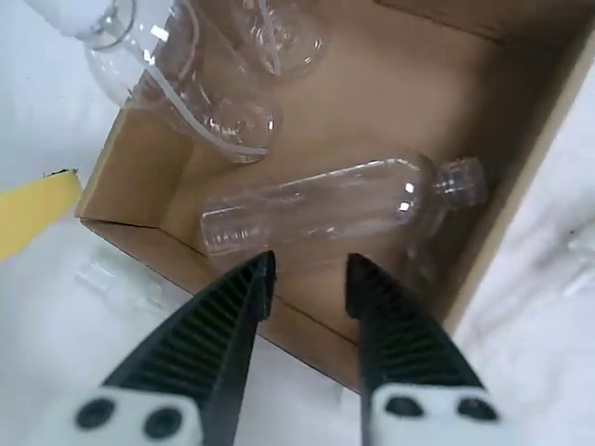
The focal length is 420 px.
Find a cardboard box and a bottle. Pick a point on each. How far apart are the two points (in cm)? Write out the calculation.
Cardboard box: at (437, 88), depth ≈ 19.9 cm
Bottle: at (368, 208), depth ≈ 20.1 cm
Offset across the image ≈ 6.5 cm
Depth offset = 20.1 − 19.9 = 0.2 cm
Straight-line distance = √(offset across the image² + depth offset²) = √(6.5² + 0.2²) = 6.5 cm
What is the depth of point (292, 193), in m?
0.21
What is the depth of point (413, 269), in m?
0.20
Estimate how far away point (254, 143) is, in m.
0.22
